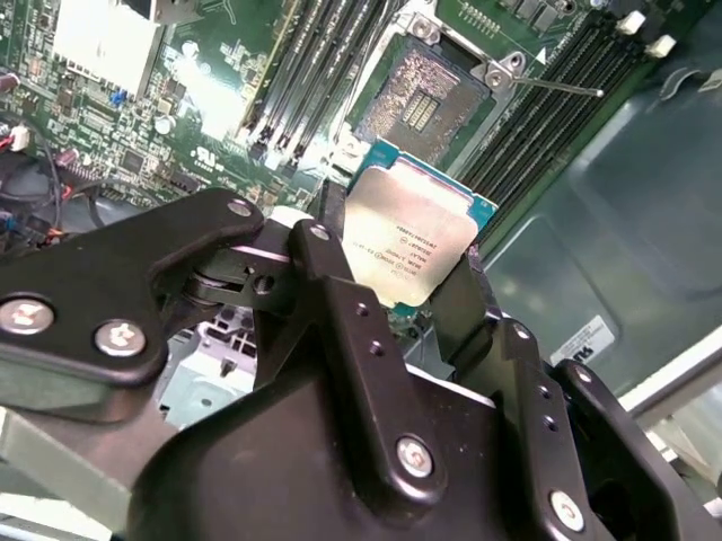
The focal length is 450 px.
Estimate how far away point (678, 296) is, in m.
0.161
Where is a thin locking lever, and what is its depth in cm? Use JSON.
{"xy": [555, 83], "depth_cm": 22.2}
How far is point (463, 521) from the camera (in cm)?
6.6
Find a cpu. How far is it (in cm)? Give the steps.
Pixel: (407, 240)
Endpoints: (347, 199), (454, 263)
Span in the image = √((454 - 347)² + (263 - 199)²) = 125 px
Real span ≈ 4.2 cm
Distance = focal length × real span / span in the image = 450 × 4.2 / 125 = 15.1 cm
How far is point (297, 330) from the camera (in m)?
0.093
